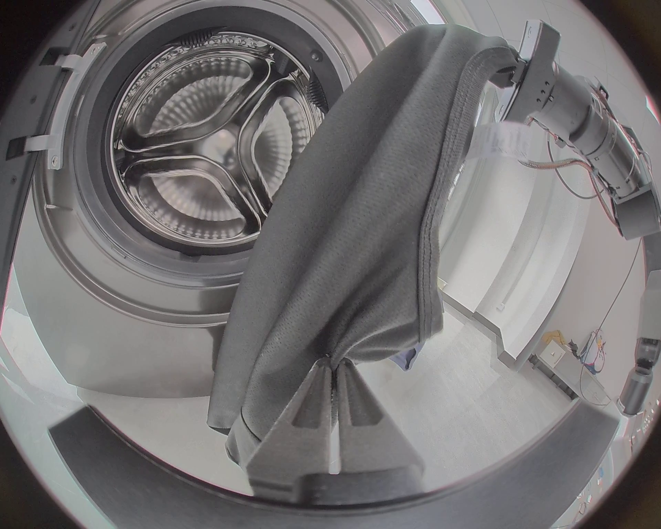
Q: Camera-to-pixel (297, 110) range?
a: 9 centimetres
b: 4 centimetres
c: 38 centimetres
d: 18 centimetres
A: c
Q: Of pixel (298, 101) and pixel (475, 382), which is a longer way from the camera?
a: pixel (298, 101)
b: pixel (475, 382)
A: b
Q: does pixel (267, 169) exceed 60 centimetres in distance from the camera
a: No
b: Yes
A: a
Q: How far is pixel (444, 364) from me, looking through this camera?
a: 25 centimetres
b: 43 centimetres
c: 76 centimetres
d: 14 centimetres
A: c
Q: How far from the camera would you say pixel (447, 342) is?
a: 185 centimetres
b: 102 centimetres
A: b
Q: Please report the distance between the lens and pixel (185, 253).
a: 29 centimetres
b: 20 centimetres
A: b
